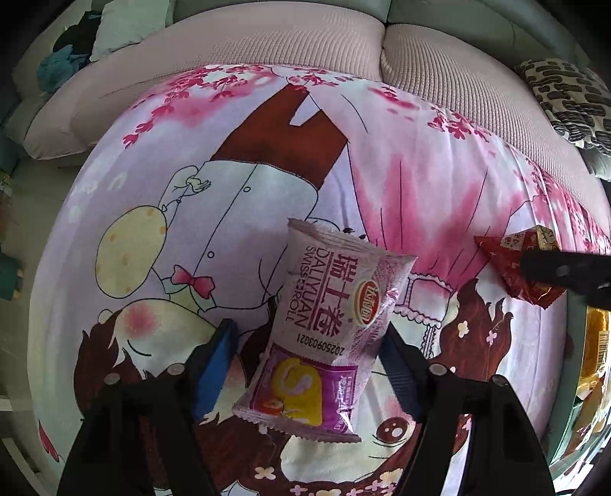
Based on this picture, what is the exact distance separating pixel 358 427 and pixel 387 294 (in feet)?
0.264

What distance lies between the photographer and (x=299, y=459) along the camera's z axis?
0.326 ft

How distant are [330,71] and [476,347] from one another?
289 millimetres

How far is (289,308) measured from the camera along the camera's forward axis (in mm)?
96

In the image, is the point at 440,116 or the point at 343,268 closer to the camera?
the point at 343,268

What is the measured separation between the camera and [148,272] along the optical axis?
0.116 meters

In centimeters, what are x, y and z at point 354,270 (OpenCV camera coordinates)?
(2.0, 0.3, 9.6)

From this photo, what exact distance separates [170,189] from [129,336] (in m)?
0.098

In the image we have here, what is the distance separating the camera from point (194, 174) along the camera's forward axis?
0.136 meters

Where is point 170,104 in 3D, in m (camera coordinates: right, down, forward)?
(-0.135, -0.159, 0.167)

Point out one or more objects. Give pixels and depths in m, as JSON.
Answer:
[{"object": "purple Swiss-roll pack", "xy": [324, 328], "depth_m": 0.088}]

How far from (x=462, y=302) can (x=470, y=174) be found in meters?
0.112

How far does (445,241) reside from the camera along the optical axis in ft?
0.442

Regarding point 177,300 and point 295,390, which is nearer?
point 295,390

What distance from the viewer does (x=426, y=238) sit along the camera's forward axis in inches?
5.26

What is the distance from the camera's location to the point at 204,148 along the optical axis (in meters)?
0.144

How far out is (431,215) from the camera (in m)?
0.138
